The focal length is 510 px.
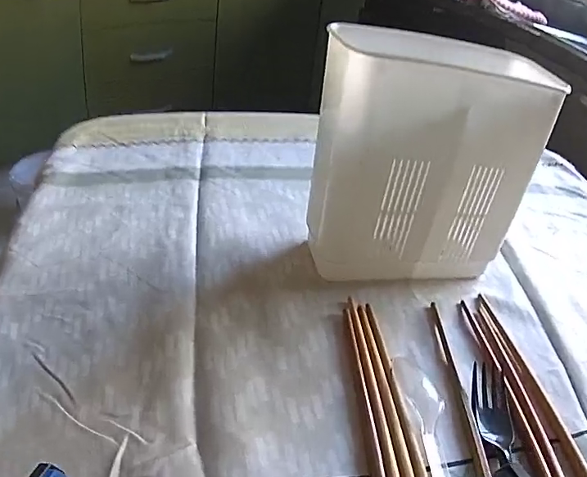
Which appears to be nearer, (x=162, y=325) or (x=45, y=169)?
(x=162, y=325)

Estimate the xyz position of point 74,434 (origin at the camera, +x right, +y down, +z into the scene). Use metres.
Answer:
(-0.110, 0.094, 0.220)

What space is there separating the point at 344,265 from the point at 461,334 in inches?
3.50

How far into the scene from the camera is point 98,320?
0.284 m

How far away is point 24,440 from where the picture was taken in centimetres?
21.2

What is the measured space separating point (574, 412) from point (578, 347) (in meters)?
0.061

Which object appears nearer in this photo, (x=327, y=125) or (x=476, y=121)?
(x=476, y=121)

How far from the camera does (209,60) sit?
5.728 ft

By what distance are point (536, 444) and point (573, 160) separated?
3.016 feet

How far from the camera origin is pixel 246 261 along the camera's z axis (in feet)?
1.118

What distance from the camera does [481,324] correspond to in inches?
12.56

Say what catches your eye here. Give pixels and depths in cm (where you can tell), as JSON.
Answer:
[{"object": "table cloth", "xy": [158, 302], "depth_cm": 30.1}, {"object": "white slotted utensil holder", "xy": [432, 166], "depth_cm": 28.5}, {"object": "clear plastic spoon", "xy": [425, 417]}, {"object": "black fork", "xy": [492, 412], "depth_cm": 26.1}]

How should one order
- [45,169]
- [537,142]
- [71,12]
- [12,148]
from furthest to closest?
[12,148]
[71,12]
[45,169]
[537,142]

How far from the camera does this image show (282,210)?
1.297ft

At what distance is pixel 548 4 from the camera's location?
130.9cm

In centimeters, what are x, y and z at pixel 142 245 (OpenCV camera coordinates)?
(-10.6, 0.3, 34.4)

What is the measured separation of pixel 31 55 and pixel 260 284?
5.029 feet

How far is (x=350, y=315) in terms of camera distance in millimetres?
307
